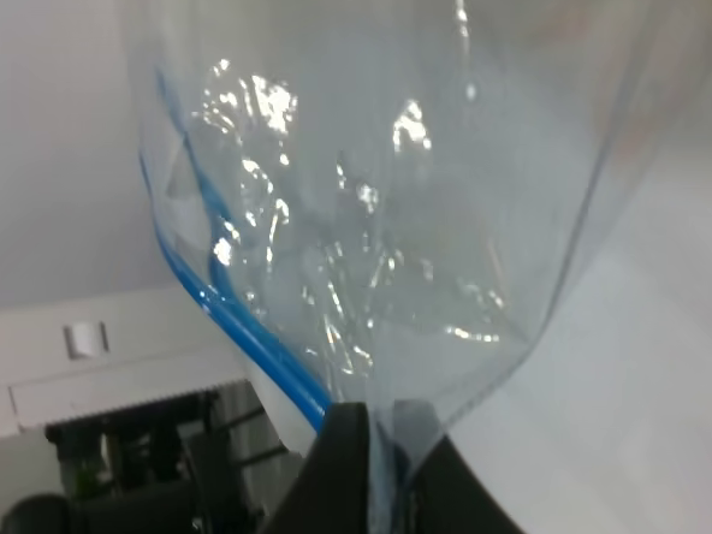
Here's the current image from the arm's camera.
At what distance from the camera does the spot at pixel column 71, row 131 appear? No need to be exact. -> Looks like 82 cm.
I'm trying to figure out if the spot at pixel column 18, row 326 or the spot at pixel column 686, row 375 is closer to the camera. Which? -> I'd say the spot at pixel column 686, row 375.
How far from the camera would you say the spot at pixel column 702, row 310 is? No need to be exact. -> That's 15 cm.
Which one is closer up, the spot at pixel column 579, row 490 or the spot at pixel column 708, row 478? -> I'd say the spot at pixel column 708, row 478.
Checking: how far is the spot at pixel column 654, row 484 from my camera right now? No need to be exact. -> About 10 cm.
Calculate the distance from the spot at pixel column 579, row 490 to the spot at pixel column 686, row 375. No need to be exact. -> Around 5 cm, point to point.
